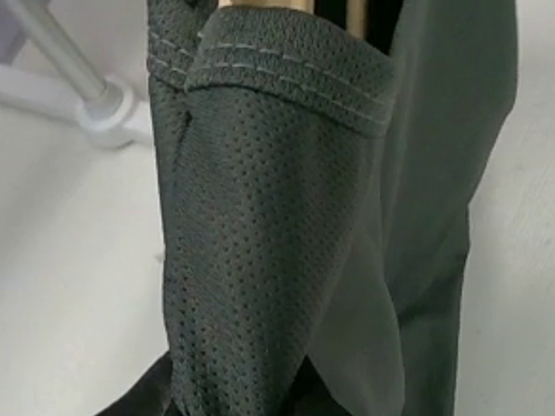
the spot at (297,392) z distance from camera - 10.9 cm.
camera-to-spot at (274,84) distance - 10.9 cm.
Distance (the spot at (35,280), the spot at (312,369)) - 54.3 cm.
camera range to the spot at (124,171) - 63.9 cm.
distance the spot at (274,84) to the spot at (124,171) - 54.6 cm.
